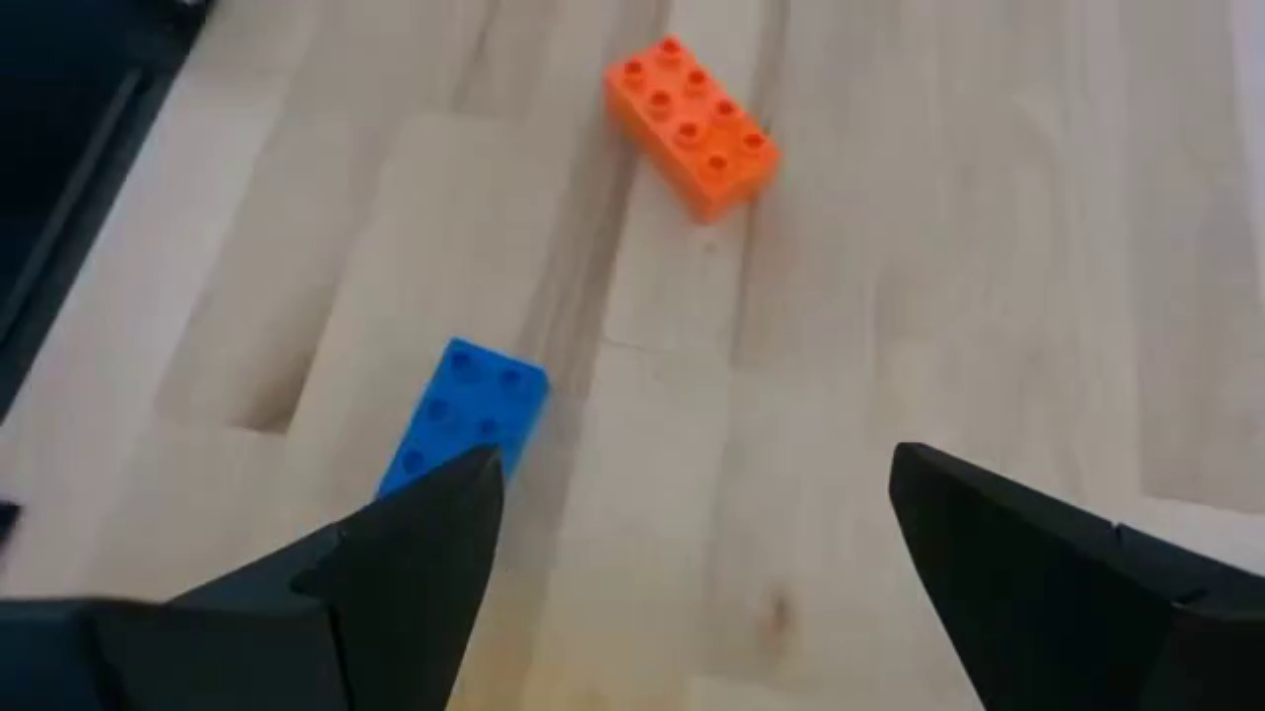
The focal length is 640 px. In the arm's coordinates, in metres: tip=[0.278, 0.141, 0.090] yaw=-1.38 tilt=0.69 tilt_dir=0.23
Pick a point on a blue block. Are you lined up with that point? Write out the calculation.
Blue block: pixel (481, 405)
Going straight down, the gripper lands at: (681, 516)
Error right in the image ≈ -0.058 m
Error up in the image ≈ 0.030 m
Image right, in the arm's axes = (cos(yaw), sin(yaw)) = (cos(-1.38), sin(-1.38)) = (0.190, -0.982)
Image up, in the arm's axes = (-sin(yaw), cos(yaw)) = (0.982, 0.190)
Move = error right * image right + error up * image up = -0.058 * (0.190, -0.982) + 0.030 * (0.982, 0.190) = (0.018, 0.063) m
Target = tip + move = (0.278, 0.141) + (0.018, 0.063) = (0.296, 0.204) m
Length of the move = sqrt(0.018^2 + 0.063^2) = 0.066 m
Lined up (within 0.02 m)? 0.066 >= 0.02, so no
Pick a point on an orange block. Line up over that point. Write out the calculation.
Orange block: pixel (708, 147)
Going straight down, the gripper lands at: (681, 516)
Error right in the image ≈ 0.012 m
Error up in the image ≈ 0.123 m
Image right, in the arm's axes = (cos(yaw), sin(yaw)) = (cos(-1.38), sin(-1.38)) = (0.190, -0.982)
Image up, in the arm's axes = (-sin(yaw), cos(yaw)) = (0.982, 0.190)
Move = error right * image right + error up * image up = 0.012 * (0.190, -0.982) + 0.123 * (0.982, 0.190) = (0.123, 0.012) m
Target = tip + move = (0.278, 0.141) + (0.123, 0.012) = (0.401, 0.153) m
Length of the move = sqrt(0.123^2 + 0.012^2) = 0.124 m
Lined up already (within 0.02 m)? 0.124 >= 0.02, so no
